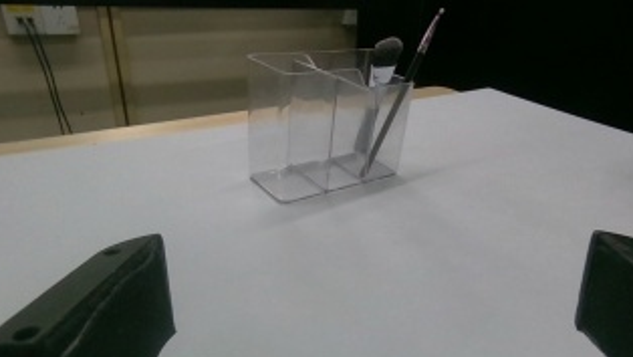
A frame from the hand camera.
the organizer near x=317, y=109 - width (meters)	0.133
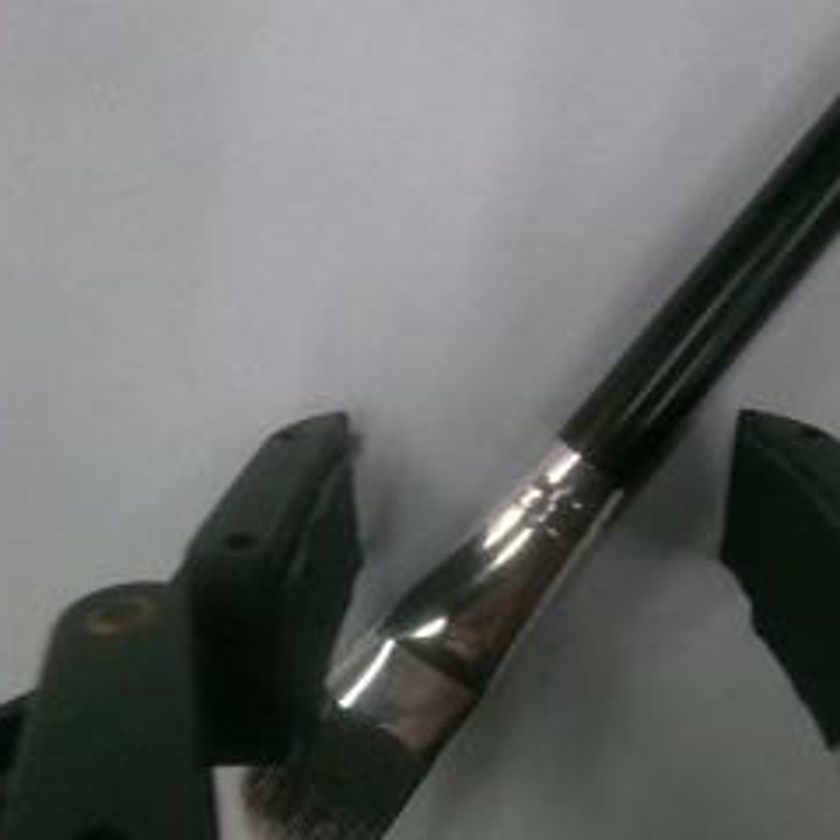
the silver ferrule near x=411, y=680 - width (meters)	0.014
